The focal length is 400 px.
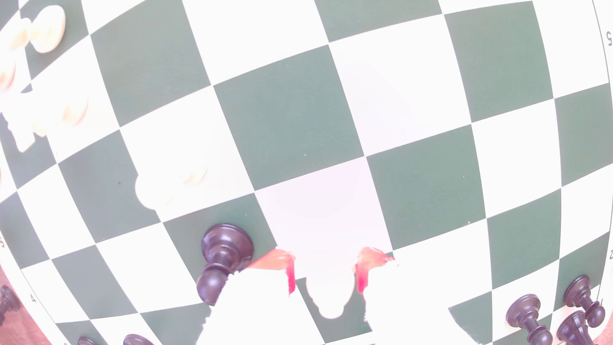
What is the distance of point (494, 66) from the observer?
115 millimetres

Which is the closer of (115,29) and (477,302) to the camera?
(115,29)

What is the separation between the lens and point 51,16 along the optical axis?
0.312ft

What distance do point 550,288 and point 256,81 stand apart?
15.9cm

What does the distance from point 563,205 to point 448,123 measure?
6.8 cm

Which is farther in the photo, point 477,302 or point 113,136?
point 477,302

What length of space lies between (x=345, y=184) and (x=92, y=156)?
94 millimetres

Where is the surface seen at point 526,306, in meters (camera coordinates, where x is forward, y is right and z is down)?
(0.149, 0.093, 0.058)

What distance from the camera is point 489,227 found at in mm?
138

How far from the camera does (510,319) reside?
0.15 m

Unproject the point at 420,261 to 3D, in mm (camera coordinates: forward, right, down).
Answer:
(142, 37, 30)

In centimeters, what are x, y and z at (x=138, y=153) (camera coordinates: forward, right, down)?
(12.3, -6.3, -0.9)

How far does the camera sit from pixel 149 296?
14.6 cm

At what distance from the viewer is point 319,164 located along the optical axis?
4.99 inches

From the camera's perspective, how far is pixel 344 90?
118 mm

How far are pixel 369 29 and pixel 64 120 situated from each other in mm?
106

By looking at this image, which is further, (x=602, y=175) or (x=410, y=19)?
(x=602, y=175)

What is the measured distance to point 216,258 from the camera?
0.406ft

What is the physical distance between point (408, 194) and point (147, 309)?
11.9 centimetres

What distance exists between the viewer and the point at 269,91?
0.12m

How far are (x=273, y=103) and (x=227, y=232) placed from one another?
4.6 centimetres
